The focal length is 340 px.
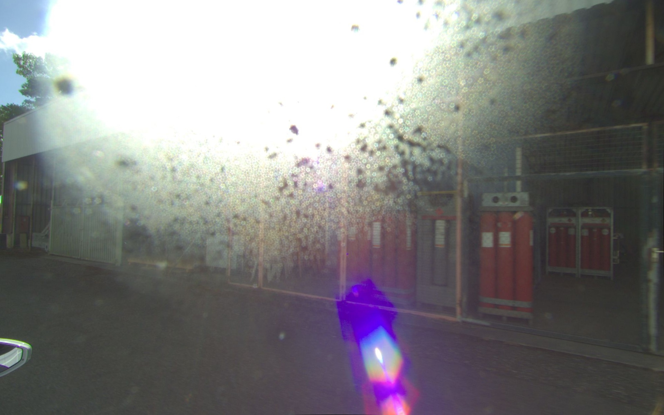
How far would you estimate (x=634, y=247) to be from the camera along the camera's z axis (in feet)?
47.3

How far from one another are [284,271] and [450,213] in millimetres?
5281

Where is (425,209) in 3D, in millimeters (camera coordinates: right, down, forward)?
(1502, -70, 5502)

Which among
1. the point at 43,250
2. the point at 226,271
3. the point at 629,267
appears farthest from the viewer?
the point at 43,250

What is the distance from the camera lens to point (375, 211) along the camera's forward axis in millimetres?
5910

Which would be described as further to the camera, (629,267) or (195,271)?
(629,267)

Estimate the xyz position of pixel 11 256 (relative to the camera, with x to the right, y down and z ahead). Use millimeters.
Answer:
(-11799, 1506, 12501)

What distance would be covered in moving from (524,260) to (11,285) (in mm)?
10188

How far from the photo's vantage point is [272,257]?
7.88m

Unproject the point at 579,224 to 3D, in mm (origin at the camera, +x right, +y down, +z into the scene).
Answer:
(6793, 296, 9340)

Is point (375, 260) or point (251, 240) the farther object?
point (251, 240)

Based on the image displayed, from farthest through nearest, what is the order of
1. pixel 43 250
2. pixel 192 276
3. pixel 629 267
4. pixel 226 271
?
pixel 43 250 > pixel 629 267 > pixel 192 276 > pixel 226 271

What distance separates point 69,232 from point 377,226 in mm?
12204

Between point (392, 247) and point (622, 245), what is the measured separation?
1093 cm

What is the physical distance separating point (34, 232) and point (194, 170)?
31.0 ft

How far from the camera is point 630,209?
14.6 metres

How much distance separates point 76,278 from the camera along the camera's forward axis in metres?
8.31

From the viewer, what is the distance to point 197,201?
24.3 metres

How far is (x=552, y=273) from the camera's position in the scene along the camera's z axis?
10289mm

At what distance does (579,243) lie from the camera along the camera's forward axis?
934 centimetres

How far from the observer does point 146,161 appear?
2111 centimetres

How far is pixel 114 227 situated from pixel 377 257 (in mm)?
8826
